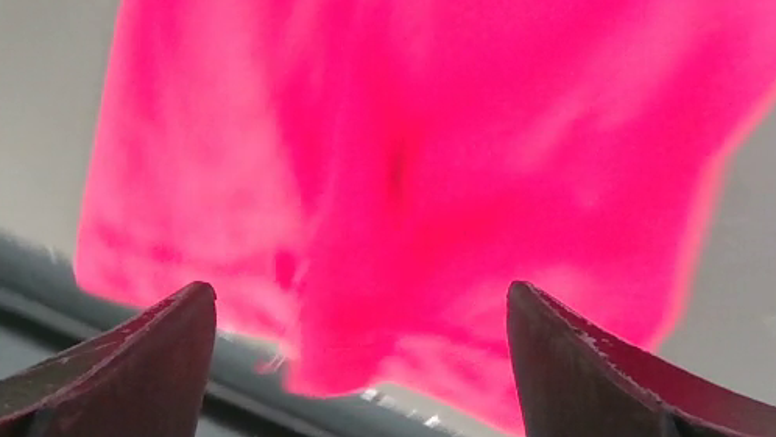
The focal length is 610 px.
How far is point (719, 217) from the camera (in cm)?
19.5
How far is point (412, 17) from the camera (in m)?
0.177
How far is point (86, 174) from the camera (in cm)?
21.2
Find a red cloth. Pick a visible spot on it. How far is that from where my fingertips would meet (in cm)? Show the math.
Where the fingertips would meet: pixel (360, 294), depth: about 14.9 cm
Red cloth: pixel (429, 69), depth: about 18.2 cm
Forward = object depth - fingertip depth = 18.2 - 14.9 = 3.3 cm
Right of the fingertips: about 2.0 cm
Down from the fingertips: about -6.2 cm
Straight-line distance = sqrt(forward^2 + right^2 + down^2) = sqrt(3.3^2 + 2.0^2 + (-6.2)^2) = 7.3 cm
